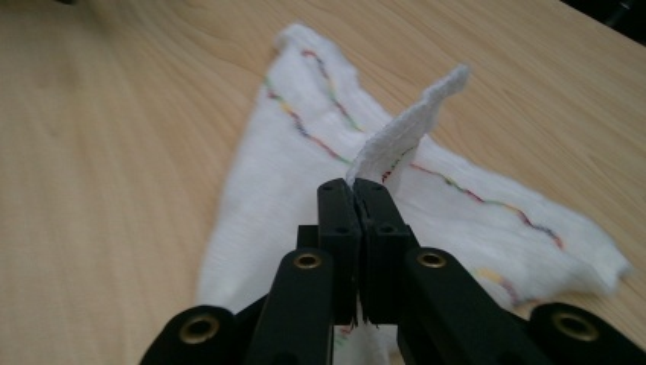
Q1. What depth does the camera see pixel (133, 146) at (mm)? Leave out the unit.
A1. 196

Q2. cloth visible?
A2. yep

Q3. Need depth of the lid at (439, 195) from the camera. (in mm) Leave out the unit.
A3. not in view

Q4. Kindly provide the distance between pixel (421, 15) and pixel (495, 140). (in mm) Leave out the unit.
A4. 158

